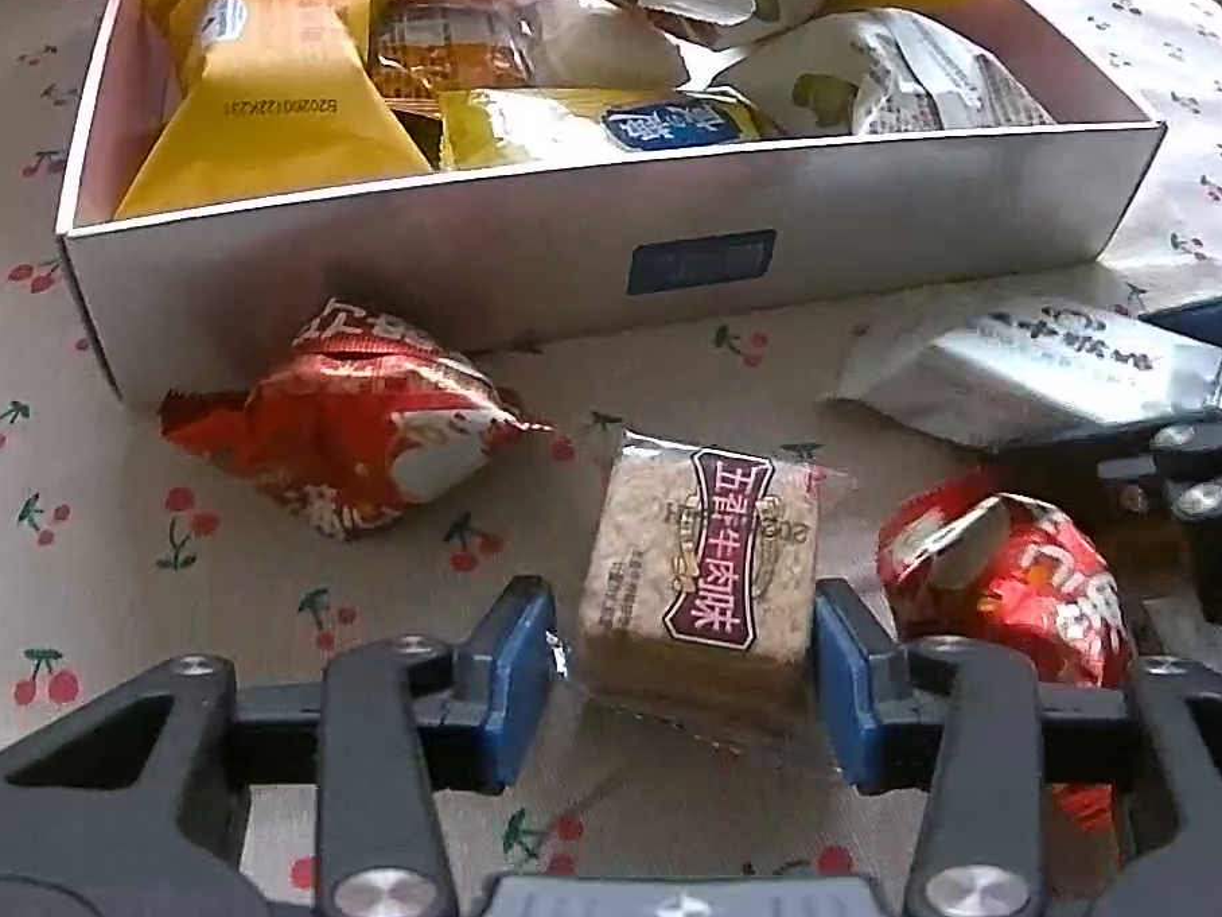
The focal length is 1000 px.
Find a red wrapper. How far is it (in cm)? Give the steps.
Location: (358, 431)
Endpoints: (298, 335), (400, 515)
Size in pixels = sqrt((400 - 298)**2 + (515 - 335)**2) = 207 px
True size ~ 3.6 cm
Distance = focal length * true size / size in pixels = 1000 * 3.6 / 207 = 17.4 cm
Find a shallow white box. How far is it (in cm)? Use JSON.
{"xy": [607, 249], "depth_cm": 20.0}
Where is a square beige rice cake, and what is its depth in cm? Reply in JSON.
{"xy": [701, 579], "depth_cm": 14.7}
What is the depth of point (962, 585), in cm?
14.7
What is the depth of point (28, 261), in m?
0.216
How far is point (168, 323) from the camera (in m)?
0.175
